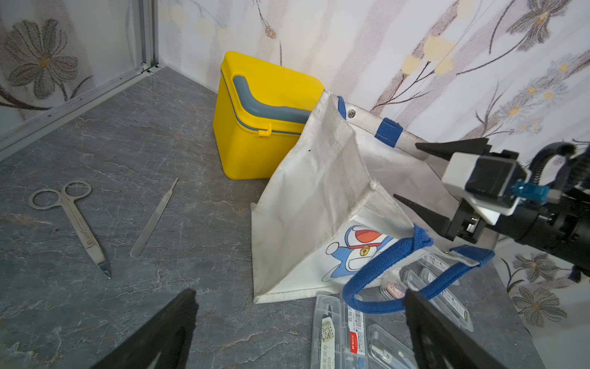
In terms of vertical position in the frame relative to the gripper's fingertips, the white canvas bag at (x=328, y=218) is further up.
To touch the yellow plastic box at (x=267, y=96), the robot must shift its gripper 4.8 cm to the left, 5.6 cm up and 26.6 cm forward.
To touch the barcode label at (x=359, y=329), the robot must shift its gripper 9.1 cm to the right, 24.2 cm down and 12.3 cm forward.
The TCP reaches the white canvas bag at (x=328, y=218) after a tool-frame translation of 2.7 cm to the right, 2.6 cm down and 9.4 cm forward.
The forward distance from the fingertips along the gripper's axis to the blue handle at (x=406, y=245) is 7.4 cm.
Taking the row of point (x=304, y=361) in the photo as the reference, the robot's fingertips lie above it.
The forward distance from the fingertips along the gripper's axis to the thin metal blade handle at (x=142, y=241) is 13.9 cm.
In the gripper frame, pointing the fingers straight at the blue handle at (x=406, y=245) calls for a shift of 9.2 cm to the right and 3.8 cm down.
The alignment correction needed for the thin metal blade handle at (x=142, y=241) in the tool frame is 20.0 cm to the left and 9.2 cm down.
